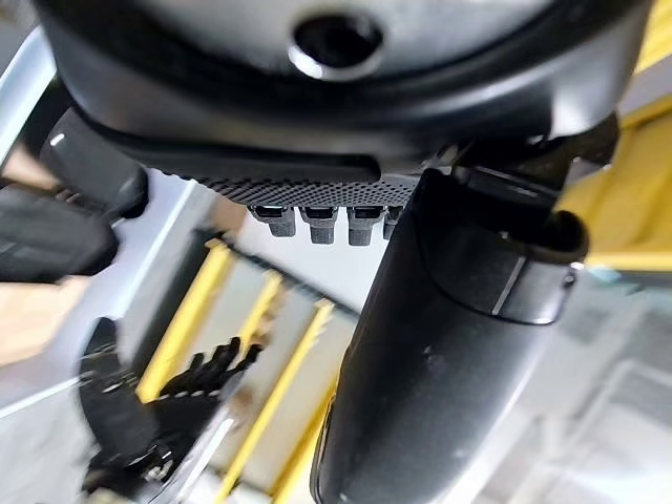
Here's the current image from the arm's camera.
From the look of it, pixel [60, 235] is 494 mm from the camera.
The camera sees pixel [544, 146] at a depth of 51 mm.
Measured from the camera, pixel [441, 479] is 73 mm away.
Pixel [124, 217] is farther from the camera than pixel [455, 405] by 552 mm.
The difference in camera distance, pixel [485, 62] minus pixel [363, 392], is -30 mm.
